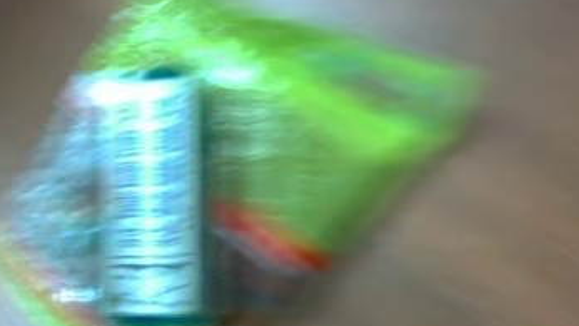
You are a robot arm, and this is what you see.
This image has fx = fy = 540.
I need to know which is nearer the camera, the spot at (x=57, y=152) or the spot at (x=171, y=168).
The nearer one is the spot at (x=171, y=168).

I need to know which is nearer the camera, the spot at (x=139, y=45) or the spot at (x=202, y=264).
The nearer one is the spot at (x=202, y=264).

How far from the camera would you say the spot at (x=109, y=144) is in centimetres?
20.2 cm.

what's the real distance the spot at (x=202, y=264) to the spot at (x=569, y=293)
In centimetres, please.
About 11.8 cm, straight-line.

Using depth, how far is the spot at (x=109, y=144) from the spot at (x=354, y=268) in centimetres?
10.4 cm

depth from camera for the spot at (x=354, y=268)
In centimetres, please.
20.3 cm from the camera.

